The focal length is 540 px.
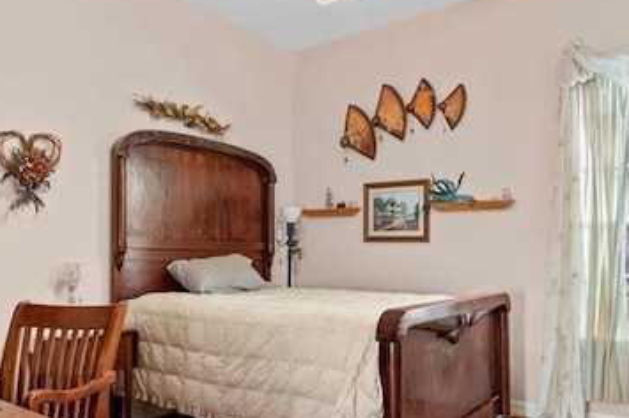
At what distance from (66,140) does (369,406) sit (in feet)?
8.02

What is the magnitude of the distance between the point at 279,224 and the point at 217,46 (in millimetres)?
1528

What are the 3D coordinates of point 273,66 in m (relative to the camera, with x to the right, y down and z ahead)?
(-0.35, -1.24, 4.95)

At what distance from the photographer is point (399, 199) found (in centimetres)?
431

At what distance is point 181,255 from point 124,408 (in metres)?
1.24

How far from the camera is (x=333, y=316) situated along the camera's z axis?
2.51 meters

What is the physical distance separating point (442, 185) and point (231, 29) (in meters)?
2.11

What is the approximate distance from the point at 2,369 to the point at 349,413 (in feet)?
4.36

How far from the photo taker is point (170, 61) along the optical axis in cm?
406

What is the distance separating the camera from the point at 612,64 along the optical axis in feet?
11.1

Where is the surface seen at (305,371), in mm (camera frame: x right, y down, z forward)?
(-41, 766, 2471)

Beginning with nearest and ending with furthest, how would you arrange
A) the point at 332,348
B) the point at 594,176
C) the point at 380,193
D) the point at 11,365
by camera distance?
the point at 11,365 → the point at 332,348 → the point at 594,176 → the point at 380,193

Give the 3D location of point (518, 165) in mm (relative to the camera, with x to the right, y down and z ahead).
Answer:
(1421, -290, 3764)

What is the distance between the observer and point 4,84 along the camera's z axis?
10.3 ft

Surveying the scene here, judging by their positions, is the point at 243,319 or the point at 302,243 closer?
the point at 243,319

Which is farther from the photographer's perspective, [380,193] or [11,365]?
[380,193]

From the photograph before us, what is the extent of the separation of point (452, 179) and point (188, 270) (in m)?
2.03

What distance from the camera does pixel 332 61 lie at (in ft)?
15.9

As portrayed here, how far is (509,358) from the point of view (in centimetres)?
348

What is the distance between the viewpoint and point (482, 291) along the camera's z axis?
150 inches

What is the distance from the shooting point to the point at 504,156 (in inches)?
151

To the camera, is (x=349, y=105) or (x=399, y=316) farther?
(x=349, y=105)

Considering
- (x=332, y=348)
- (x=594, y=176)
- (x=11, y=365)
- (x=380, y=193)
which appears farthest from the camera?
(x=380, y=193)
